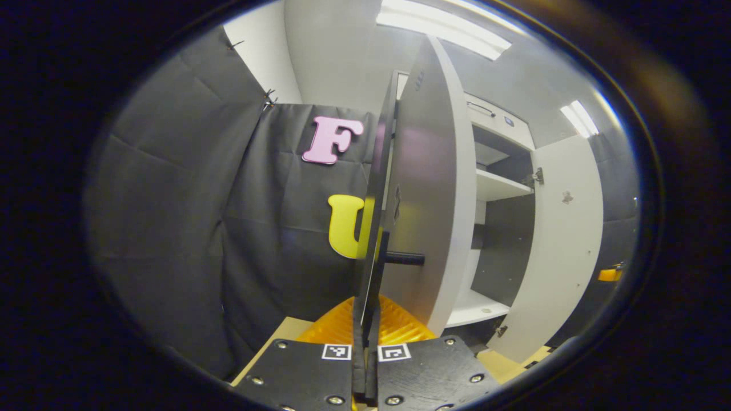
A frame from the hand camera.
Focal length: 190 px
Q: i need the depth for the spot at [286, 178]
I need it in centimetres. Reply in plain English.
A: The spot at [286, 178] lies at roughly 83.4 centimetres from the camera.
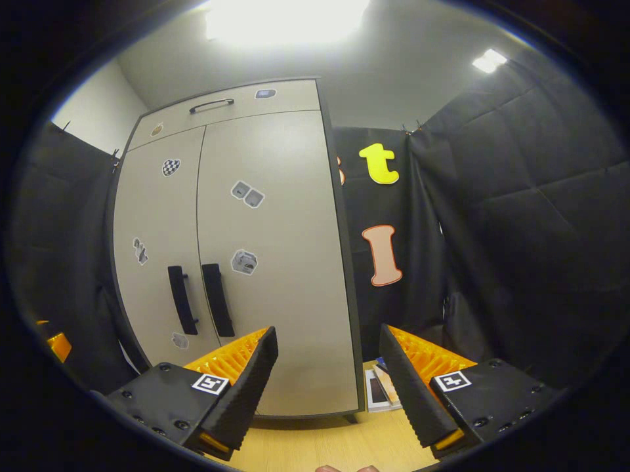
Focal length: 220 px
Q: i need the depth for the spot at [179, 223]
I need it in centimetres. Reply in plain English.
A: The spot at [179, 223] lies at roughly 33.6 centimetres from the camera.
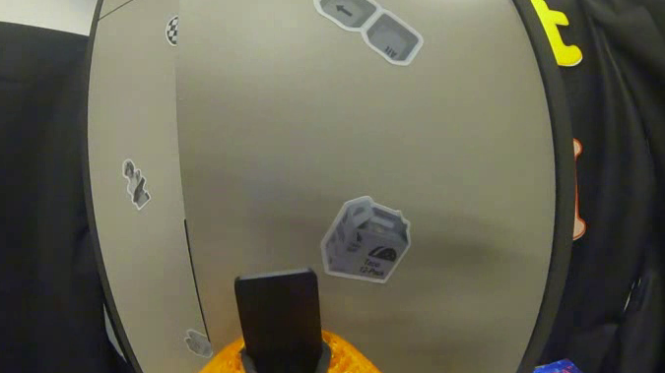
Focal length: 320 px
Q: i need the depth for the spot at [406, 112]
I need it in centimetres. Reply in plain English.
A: The spot at [406, 112] lies at roughly 15.3 centimetres from the camera.
